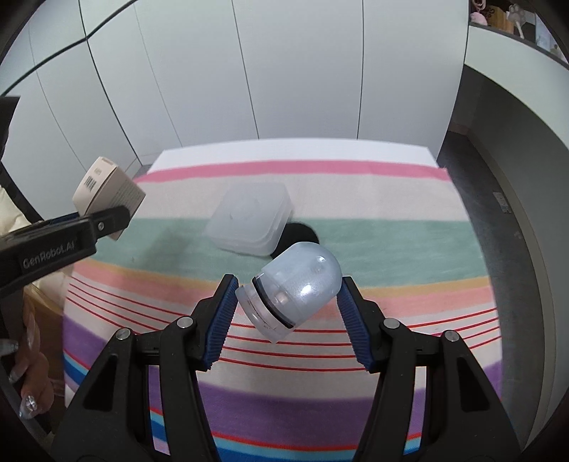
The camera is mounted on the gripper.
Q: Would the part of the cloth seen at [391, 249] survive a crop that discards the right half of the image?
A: No.
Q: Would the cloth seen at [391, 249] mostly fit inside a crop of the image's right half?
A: Yes.
